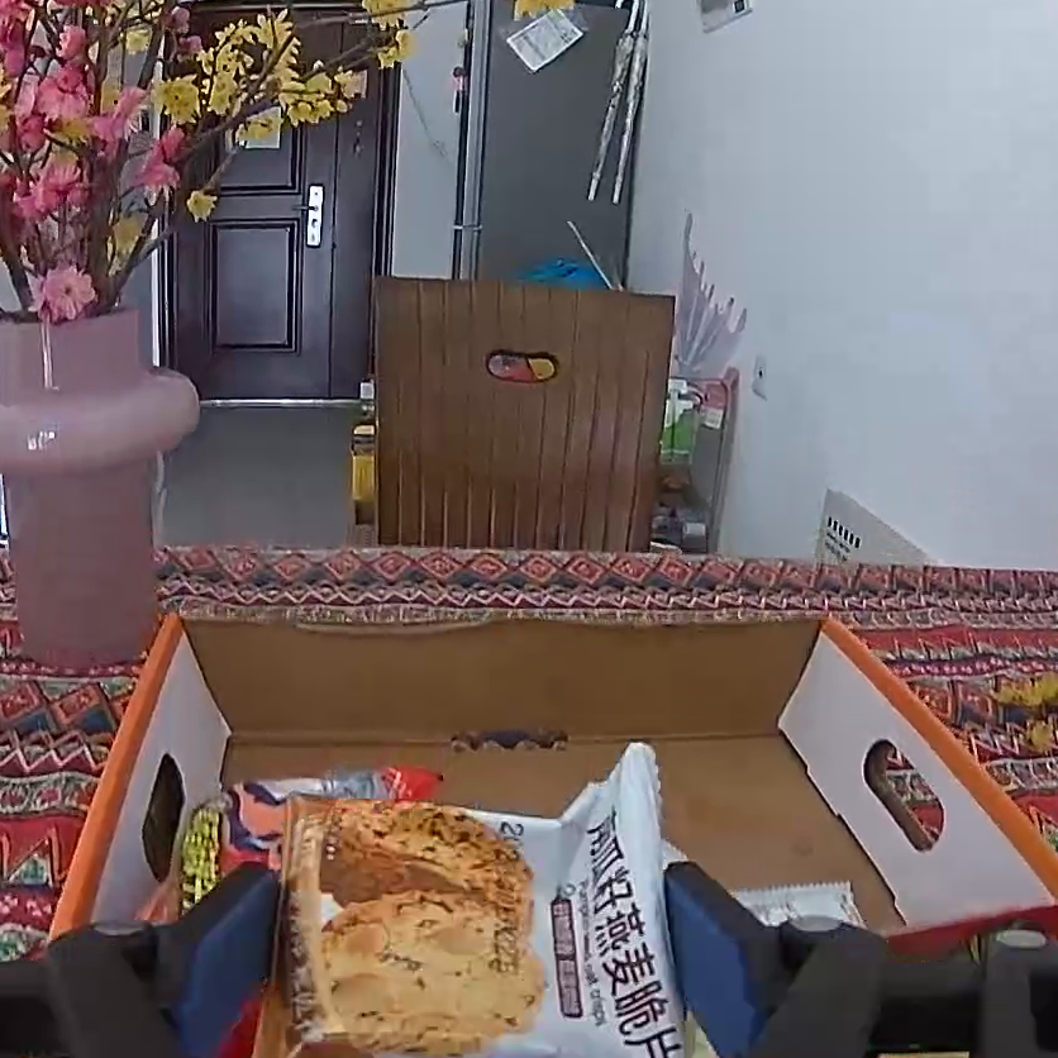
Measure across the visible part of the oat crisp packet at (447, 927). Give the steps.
Actual size: about 5.6 cm
Edges: (281, 931), (664, 922)
Apparent size = sqrt((664 - 281)^2 + (931 - 922)^2) = 383 px
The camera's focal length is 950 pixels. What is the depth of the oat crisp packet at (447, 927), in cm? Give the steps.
Depth = focal length * actual size / apparent size = 950 * 5.6 / 383 = 13.9 cm
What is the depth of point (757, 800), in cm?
43.2
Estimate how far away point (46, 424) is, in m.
0.447
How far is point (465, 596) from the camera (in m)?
0.638
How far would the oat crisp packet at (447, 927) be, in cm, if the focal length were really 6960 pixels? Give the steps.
Depth = focal length * actual size / apparent size = 6960 * 5.6 / 383 = 101.8 cm
